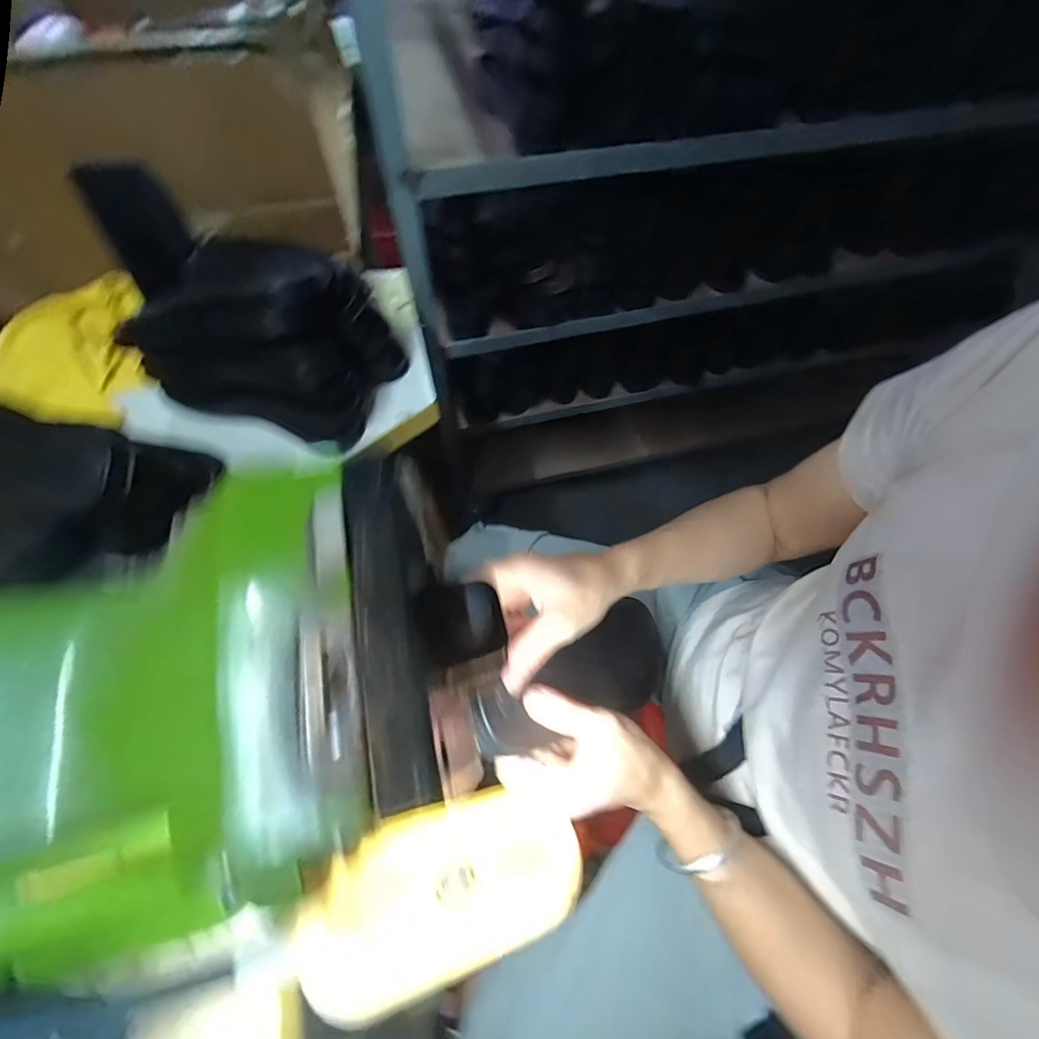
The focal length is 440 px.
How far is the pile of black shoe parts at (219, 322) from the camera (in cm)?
49.8
